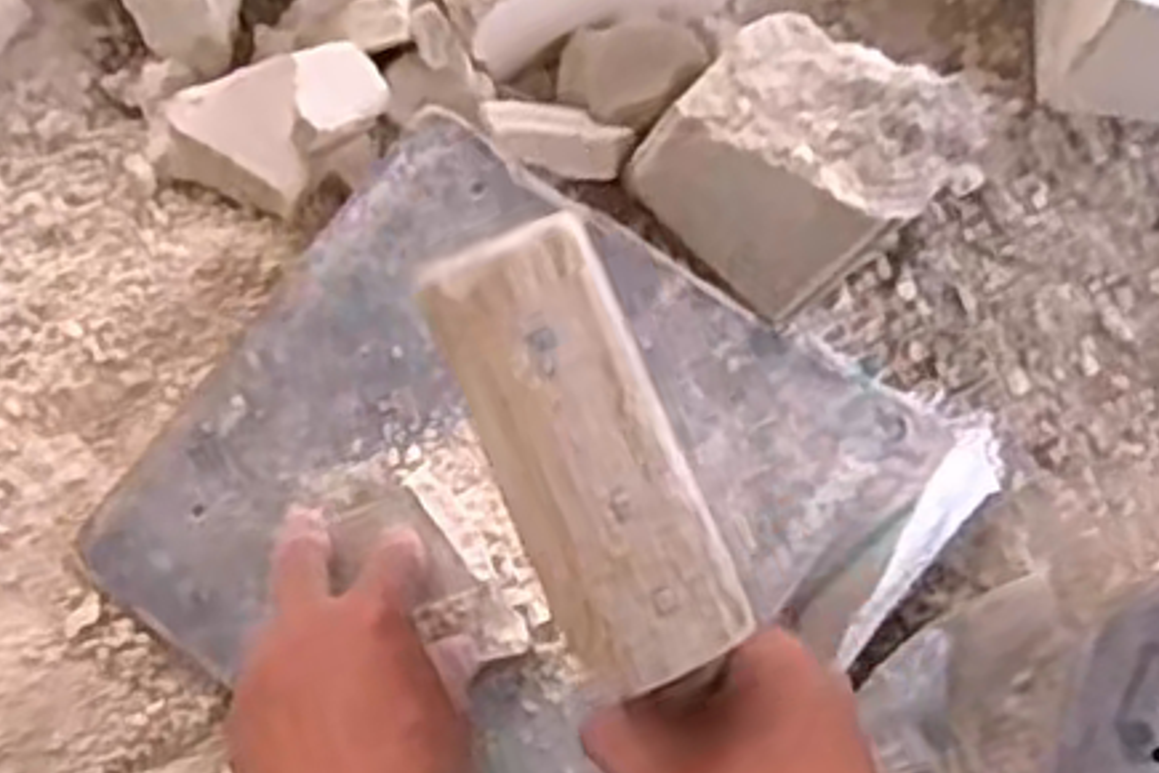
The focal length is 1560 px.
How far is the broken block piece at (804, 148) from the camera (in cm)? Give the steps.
Opposite edges: (957, 77), (747, 305)
Actual size ~ 13.7 cm
Size in pixels = sqrt((957 - 747)**2 + (305 - 77)**2) = 310 px
Distance from the camera = focal length * actual size / size in pixels = 1560 * 13.7 / 310 = 68.9 cm
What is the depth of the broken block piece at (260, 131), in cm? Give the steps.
Opposite edges: (164, 174), (388, 89)
Actual size ~ 10.4 cm
Size in pixels = sqrt((388 - 164)**2 + (174 - 89)**2) = 240 px
Distance from the camera = focal length * actual size / size in pixels = 1560 * 10.4 / 240 = 67.6 cm
